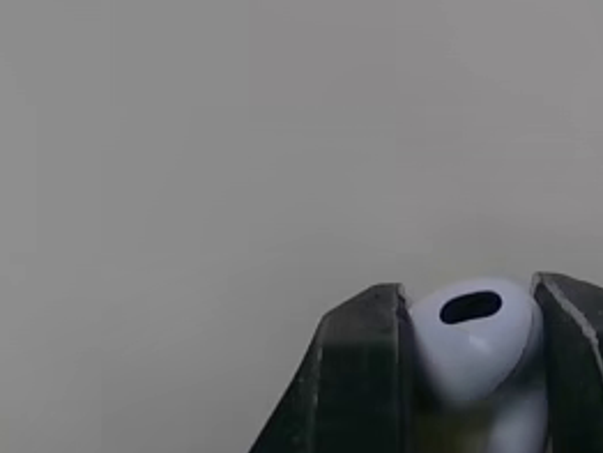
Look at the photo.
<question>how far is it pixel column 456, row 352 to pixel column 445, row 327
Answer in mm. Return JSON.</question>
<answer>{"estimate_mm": 3}</answer>
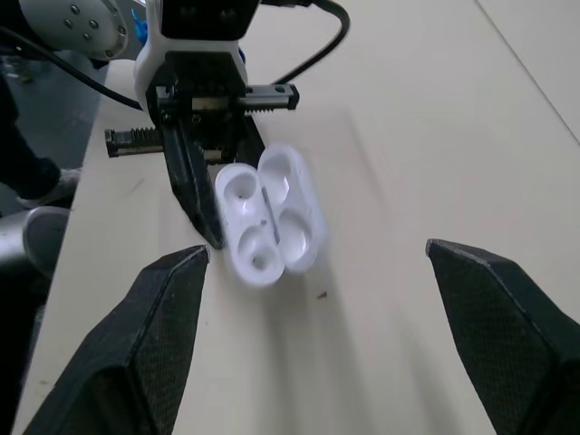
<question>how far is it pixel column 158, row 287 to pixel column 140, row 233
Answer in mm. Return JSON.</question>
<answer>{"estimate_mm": 186}</answer>
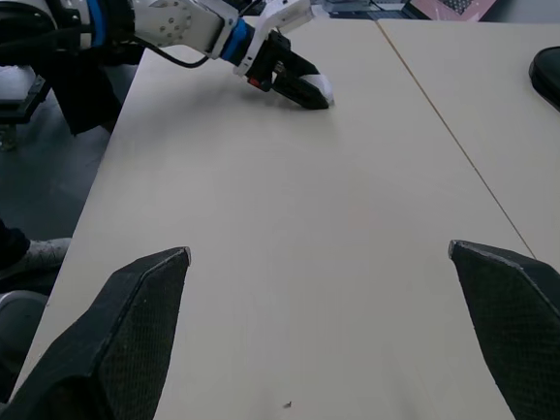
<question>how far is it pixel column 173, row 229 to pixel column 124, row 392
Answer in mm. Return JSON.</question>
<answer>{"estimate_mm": 278}</answer>
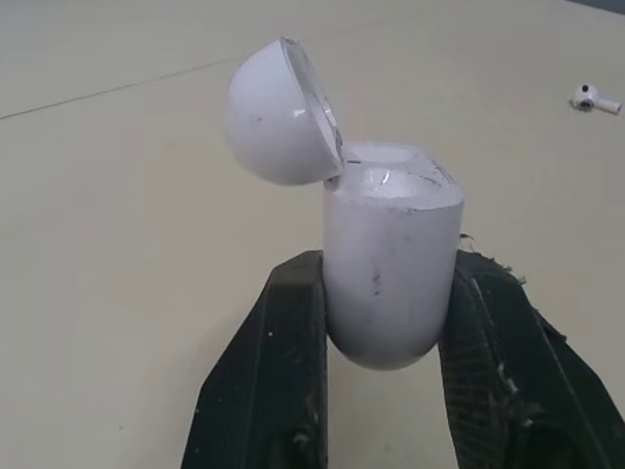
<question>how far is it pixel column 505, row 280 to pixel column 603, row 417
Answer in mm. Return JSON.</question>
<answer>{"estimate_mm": 22}</answer>
